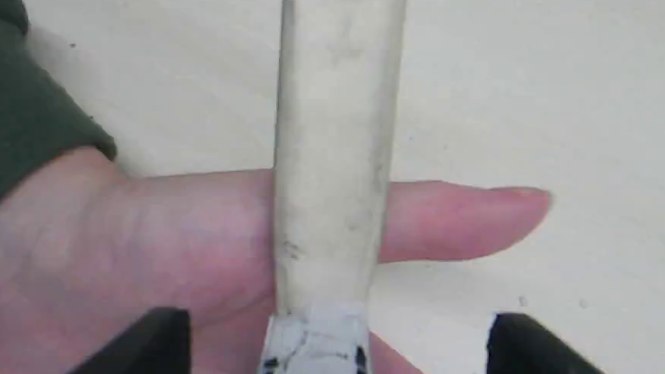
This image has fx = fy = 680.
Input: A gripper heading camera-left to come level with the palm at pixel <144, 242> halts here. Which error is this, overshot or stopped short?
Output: stopped short
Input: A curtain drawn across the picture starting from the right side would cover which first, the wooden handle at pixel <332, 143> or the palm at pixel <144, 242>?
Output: the wooden handle
